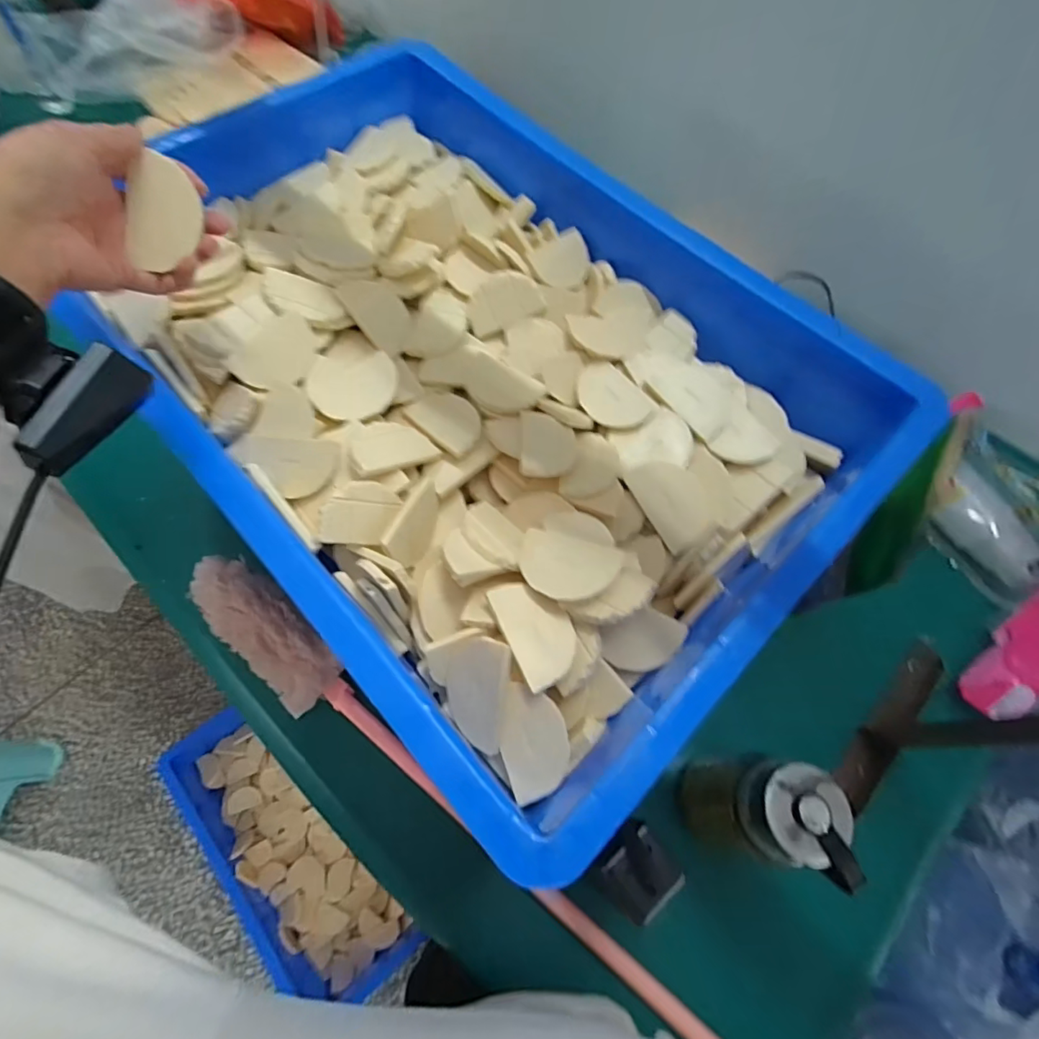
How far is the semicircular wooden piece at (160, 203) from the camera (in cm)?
32.6
